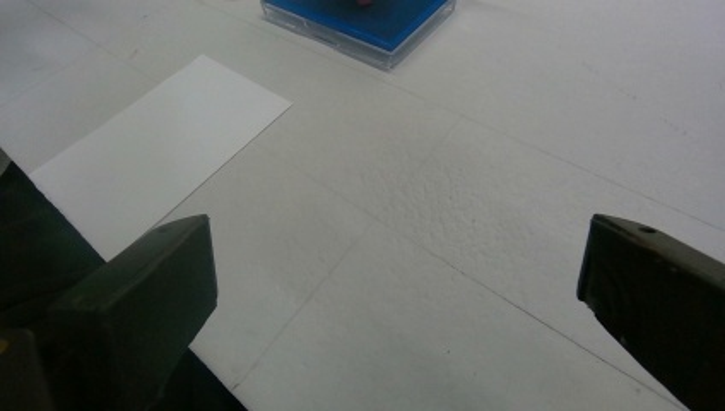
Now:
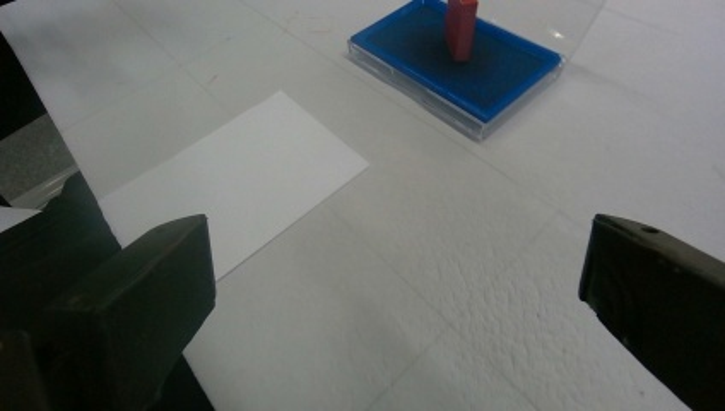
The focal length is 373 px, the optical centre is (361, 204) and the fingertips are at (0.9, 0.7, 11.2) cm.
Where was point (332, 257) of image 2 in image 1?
[265, 183]
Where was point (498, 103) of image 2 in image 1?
[401, 33]
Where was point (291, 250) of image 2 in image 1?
[226, 185]
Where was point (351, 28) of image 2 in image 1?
out of view
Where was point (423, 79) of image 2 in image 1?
[333, 24]
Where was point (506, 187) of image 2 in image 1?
[416, 103]
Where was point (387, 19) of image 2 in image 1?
out of view
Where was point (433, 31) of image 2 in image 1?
out of view
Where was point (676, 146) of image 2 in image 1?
[554, 51]
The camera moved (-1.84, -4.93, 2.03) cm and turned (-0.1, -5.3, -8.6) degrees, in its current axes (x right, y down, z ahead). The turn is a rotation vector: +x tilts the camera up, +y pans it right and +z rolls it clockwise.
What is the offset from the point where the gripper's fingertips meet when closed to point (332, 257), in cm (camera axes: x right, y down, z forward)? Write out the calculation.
Match in image 1: (265, 183)
Lens distortion: small
Without the rotation = (265, 183) rotated by (0.1, 5.3, 8.6) degrees = (305, 171)
Disparity in y = 171 − 257 = -86 px
Pixels from centre = 171 − 204 = -33 px
Depth = (focal length × move down − pixels from centre × move ahead) ÷ disparity = (373 × (-4.93) − (-33) × 2.03) ÷ (-86) = (-1838.89 − (-66.99)) ÷ (-86) = -1771.9 ÷ (-86) = 20.6 cm
Right of the camera = (x − centre x) × depth ÷ focal length = (332 − 361) × 20.6 ÷ 373 = -1.6 cm
Down from the camera = (y − centre y) × depth ÷ focal length = (257 − 204) × 20.6 ÷ 373 = 2.9 cm
From the fingertips = (right, down, depth) − fingertips = (-1.6, 2.9, 20.6) − (0.9, 0.7, 11.2) = (-2.5, 2.2, 9.4) cm
Between the fingers? no
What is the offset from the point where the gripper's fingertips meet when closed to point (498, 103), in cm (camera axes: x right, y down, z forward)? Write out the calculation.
Match in image 1: (401, 33)
Lens distortion: small
Without the rotation = (401, 33) rotated by (0.1, 5.3, 8.6) degrees = (462, 40)
Disparity in y = 40 − 103 = -63 px
Pixels from centre = 40 − 204 = -164 px
Depth = (focal length × move down − pixels from centre × move ahead) ÷ disparity = (373 × (-4.93) − (-164) × 2.03) ÷ (-63) = (-1838.89 − (-332.92)) ÷ (-63) = -1505.97 ÷ (-63) = 23.9 cm
Right of the camera = (x − centre x) × depth ÷ focal length = (498 − 361) × 23.9 ÷ 373 = 8.8 cm
Down from the camera = (y − centre y) × depth ÷ focal length = (103 − 204) × 23.9 ÷ 373 = -6.5 cm
From the fingertips = (right, down, depth) − fingertips = (8.8, -6.5, 23.9) − (0.9, 0.7, 11.2) = (7.9, -7.2, 12.7) cm
Between the fingers? no
